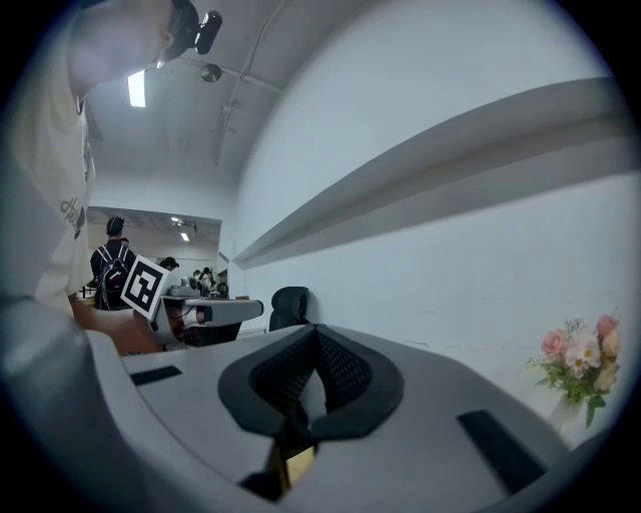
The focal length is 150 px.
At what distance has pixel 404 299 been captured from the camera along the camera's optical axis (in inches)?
16.52

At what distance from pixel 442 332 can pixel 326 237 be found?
1.893 ft

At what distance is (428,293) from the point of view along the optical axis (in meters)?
0.365

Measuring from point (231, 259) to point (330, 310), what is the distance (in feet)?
6.868

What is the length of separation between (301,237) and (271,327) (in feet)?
2.027

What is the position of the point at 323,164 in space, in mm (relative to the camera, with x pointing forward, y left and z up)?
(499, -12, 314)

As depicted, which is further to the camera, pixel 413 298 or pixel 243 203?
pixel 243 203

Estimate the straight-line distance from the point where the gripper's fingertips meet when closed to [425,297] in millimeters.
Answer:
411

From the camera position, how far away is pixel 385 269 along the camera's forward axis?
0.477m

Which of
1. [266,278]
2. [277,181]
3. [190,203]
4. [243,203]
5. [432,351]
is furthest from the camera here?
[190,203]

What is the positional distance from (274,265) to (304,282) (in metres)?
0.451

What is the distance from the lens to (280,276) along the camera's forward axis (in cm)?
108.8

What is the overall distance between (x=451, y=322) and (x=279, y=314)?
836mm

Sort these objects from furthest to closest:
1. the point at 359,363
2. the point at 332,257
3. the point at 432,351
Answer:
the point at 332,257 → the point at 432,351 → the point at 359,363

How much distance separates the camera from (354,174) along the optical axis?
406 mm

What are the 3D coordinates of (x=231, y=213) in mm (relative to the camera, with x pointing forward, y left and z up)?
(2355, 1510, 665)

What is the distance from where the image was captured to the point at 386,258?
0.475 m

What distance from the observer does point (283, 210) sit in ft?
2.374

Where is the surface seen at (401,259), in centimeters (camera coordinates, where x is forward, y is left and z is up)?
(43.6, -25.2, -2.0)

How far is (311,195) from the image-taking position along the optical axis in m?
0.538

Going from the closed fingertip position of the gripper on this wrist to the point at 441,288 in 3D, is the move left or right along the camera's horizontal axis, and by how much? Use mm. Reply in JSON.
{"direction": "right", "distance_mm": 334}

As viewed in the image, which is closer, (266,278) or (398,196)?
(398,196)

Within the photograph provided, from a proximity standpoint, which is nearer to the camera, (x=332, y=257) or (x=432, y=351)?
(x=432, y=351)

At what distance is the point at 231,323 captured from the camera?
170 millimetres

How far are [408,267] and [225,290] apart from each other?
263.8 cm

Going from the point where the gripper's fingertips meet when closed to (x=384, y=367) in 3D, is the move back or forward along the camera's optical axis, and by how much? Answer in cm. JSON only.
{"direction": "back", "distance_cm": 5.4}

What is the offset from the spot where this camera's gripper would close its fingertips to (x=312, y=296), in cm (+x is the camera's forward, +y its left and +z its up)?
(66.7, 2.8, -17.5)
